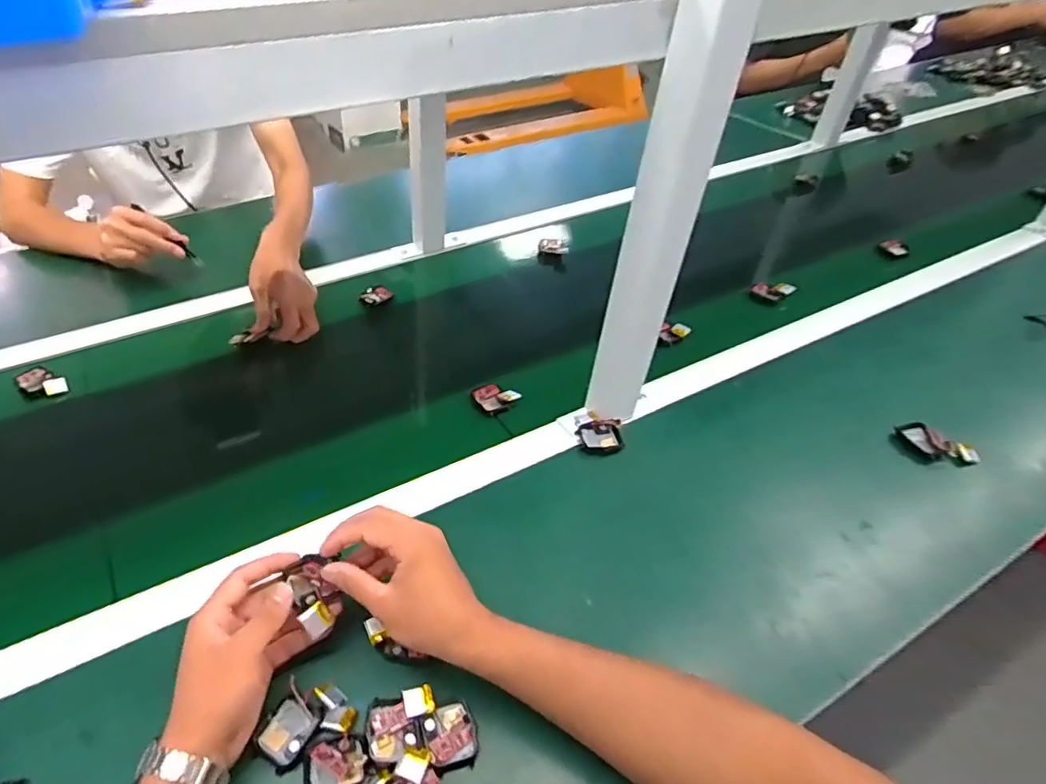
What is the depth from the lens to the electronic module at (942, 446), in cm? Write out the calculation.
Opposite edges: (895, 426), (975, 464)
Actual size parallel to the image plane ≈ 9.5 cm
Size in pixels = √((975 − 895)² + (464 − 426)²) = 89 px
Focal length ≈ 590 px
Distance from the camera = focal length × actual size / size in pixels = 590 × 9.5 / 89 = 63.0 cm
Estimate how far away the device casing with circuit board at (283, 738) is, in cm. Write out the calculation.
Opposite edges: (306, 706), (268, 762)
Actual size parallel to the image plane ≈ 4.9 cm
Size in pixels = √((306 − 268)² + (762 − 706)²) = 68 px
Distance from the camera = focal length × actual size / size in pixels = 590 × 4.9 / 68 = 42.5 cm
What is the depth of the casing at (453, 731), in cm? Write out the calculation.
Opposite edges: (442, 705), (462, 766)
Actual size parallel to the image plane ≈ 4.7 cm
Size in pixels = √((462 − 442)² + (766 − 705)²) = 64 px
Distance from the camera = focal length × actual size / size in pixels = 590 × 4.7 / 64 = 43.3 cm
